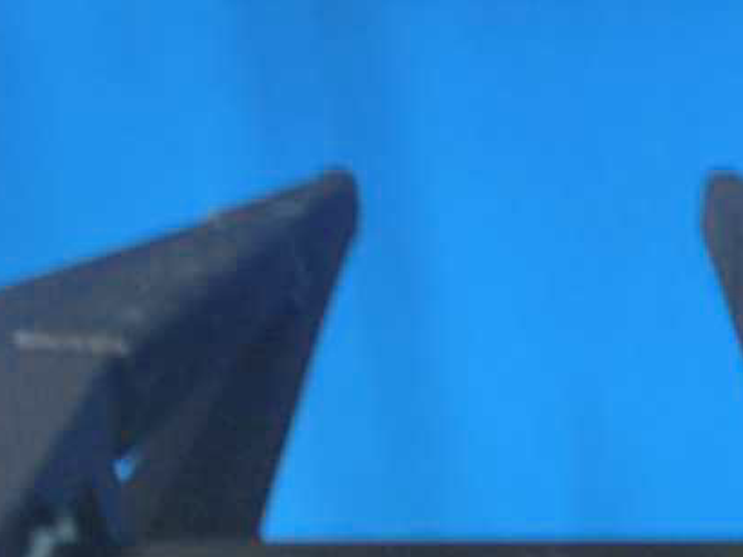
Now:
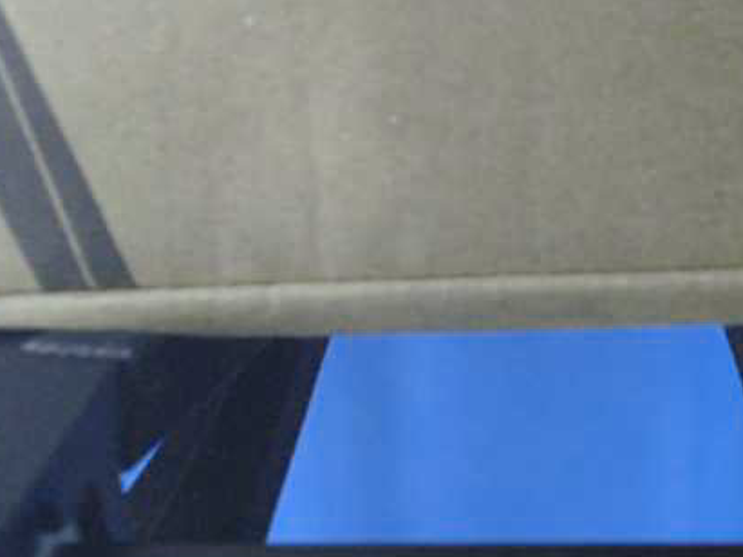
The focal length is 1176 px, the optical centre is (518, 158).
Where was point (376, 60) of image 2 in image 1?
out of view
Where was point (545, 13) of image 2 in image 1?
out of view
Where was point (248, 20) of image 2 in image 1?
out of view
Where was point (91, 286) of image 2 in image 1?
out of view
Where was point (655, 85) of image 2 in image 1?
out of view
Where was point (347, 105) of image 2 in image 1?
out of view
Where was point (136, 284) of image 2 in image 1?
out of view
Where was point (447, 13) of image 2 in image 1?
out of view
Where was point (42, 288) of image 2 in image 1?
out of view
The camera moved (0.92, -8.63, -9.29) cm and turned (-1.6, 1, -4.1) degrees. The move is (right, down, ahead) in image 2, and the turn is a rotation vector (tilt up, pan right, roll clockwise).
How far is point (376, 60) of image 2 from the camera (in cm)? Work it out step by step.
Same point in image 1: out of view, so can't triangulate
Depth by eye ≈ 9.3 cm
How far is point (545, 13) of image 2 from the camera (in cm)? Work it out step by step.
Same point in image 1: out of view, so can't triangulate
Depth by eye ≈ 9.1 cm
